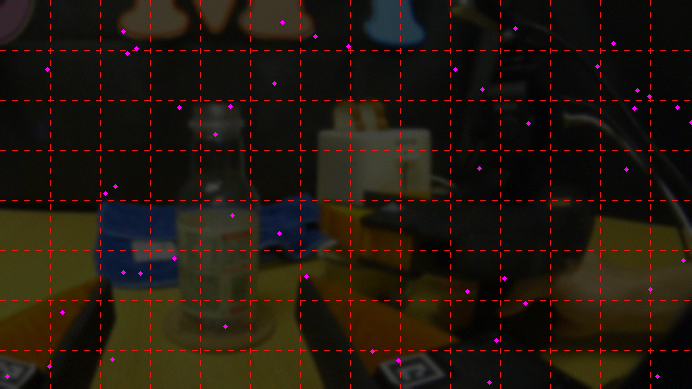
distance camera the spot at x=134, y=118 48.5 cm.
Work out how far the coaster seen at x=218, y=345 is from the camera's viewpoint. 23.6 cm.
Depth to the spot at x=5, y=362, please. 5.3 cm.
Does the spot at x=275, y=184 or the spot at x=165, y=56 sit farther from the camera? The spot at x=275, y=184.
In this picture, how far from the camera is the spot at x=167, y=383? 18.6 cm.
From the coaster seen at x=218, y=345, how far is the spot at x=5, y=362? 19.7 cm.
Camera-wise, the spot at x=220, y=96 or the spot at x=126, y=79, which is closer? The spot at x=126, y=79.
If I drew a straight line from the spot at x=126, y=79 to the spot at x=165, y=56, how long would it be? 7.9 cm.
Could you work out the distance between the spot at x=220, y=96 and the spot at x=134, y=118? 14.9 cm.
